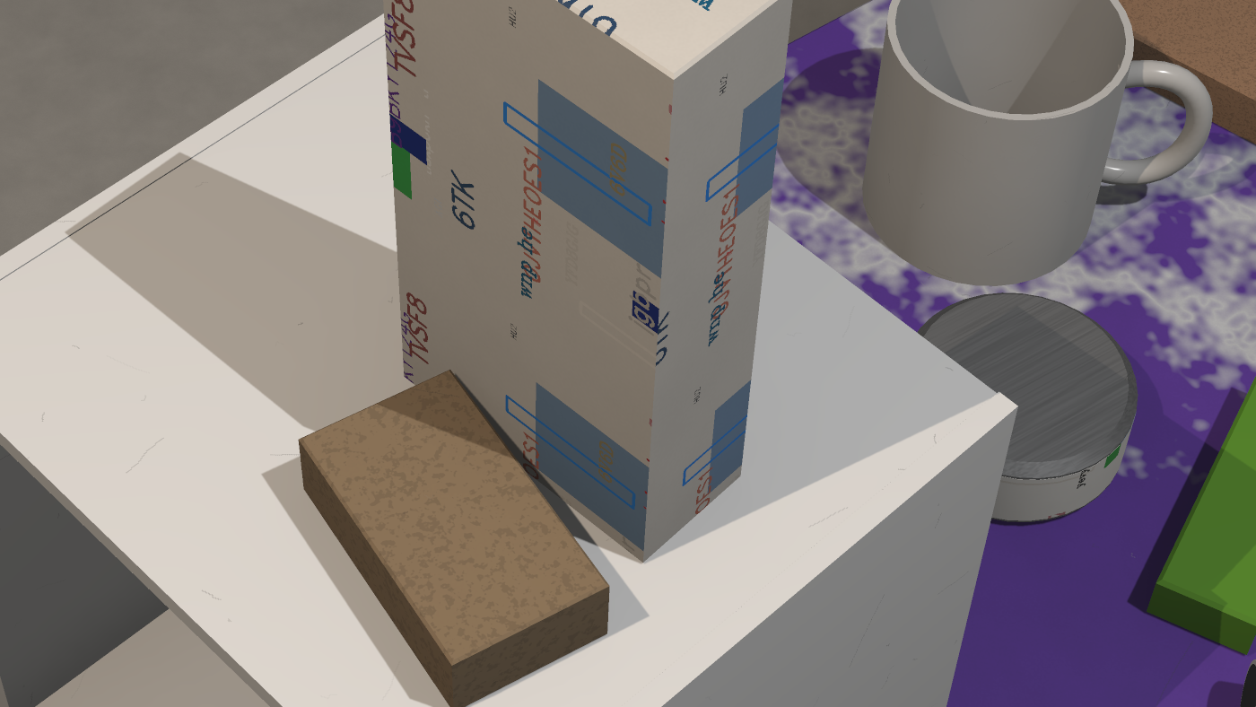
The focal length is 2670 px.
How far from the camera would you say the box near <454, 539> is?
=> About 67.1 cm
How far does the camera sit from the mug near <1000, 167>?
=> About 98.2 cm
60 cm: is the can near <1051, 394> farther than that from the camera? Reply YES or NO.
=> YES
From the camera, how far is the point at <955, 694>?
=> About 92.0 cm
